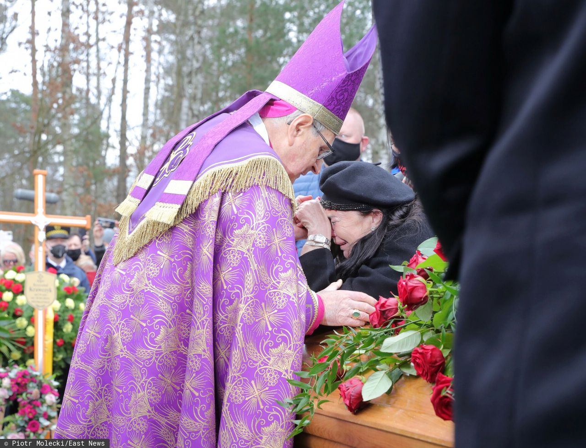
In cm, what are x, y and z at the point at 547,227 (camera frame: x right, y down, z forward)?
(25, 0, 60)

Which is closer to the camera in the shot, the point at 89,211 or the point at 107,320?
the point at 107,320

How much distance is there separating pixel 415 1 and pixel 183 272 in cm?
163

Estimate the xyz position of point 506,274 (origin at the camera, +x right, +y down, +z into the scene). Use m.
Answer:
(0.22, 0.05, 0.63)

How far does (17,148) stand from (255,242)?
76.2ft

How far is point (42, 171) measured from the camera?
16.8 feet

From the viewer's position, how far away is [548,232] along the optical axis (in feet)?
1.97

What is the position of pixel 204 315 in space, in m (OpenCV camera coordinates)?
(-0.29, 0.31, 2.09)

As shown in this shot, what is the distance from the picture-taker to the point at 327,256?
2.82m

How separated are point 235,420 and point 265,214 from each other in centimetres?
69

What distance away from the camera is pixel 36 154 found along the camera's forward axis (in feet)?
49.4

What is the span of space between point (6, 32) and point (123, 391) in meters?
15.1

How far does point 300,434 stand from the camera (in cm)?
200

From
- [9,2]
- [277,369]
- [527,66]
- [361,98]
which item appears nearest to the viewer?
[527,66]

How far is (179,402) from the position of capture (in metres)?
2.18

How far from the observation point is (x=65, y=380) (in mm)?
5867

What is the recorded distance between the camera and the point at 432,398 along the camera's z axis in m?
1.36

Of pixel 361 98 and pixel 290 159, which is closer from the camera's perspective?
pixel 290 159

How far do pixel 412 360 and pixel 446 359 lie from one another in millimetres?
83

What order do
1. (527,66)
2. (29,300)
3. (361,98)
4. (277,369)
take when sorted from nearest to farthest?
(527,66), (277,369), (29,300), (361,98)

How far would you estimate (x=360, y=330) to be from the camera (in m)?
1.87

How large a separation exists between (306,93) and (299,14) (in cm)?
1344
